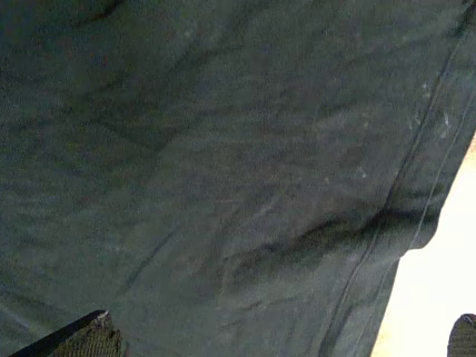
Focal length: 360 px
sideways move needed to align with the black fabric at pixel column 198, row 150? Just about 55 mm left.
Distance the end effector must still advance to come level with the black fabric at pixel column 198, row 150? About 150 mm along the axis.
